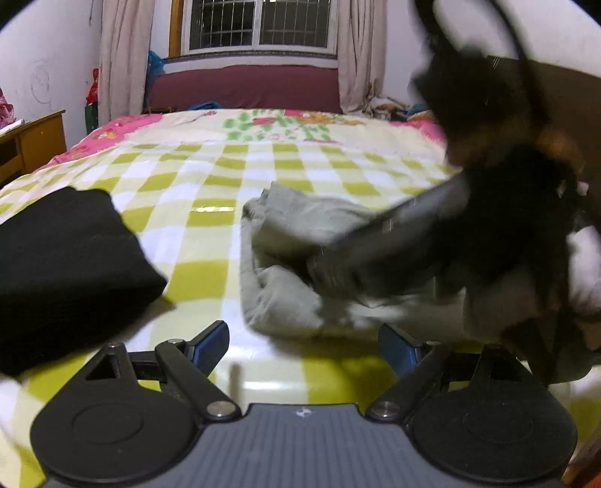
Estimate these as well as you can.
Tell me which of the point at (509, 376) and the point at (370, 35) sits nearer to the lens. the point at (509, 376)
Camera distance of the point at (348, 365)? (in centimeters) 17.8 cm
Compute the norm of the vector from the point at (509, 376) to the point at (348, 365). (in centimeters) 12.1 cm
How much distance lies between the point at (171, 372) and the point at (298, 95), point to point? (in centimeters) 228.0 cm
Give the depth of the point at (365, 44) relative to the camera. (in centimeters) 169.7 cm
